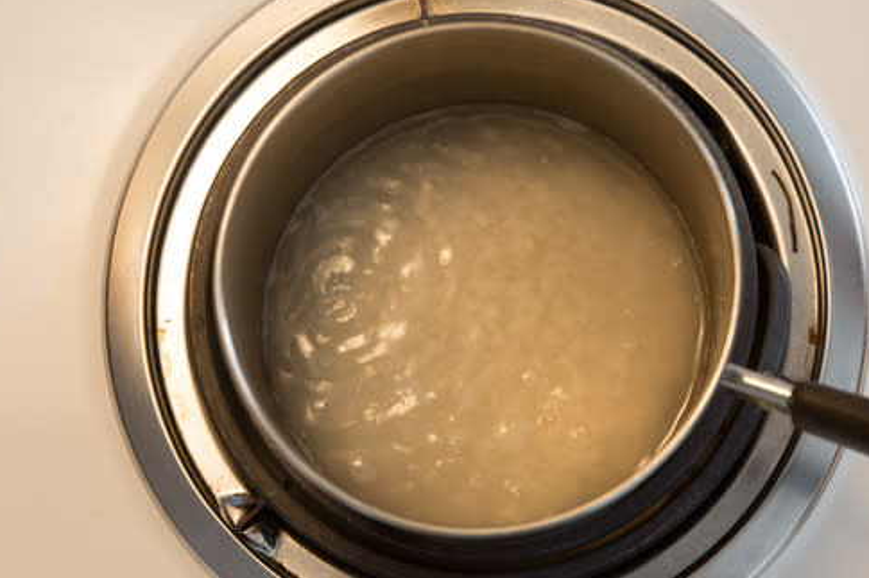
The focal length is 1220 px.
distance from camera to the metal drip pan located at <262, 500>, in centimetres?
40.0 centimetres
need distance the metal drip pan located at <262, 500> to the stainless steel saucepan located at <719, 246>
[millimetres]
171 millimetres
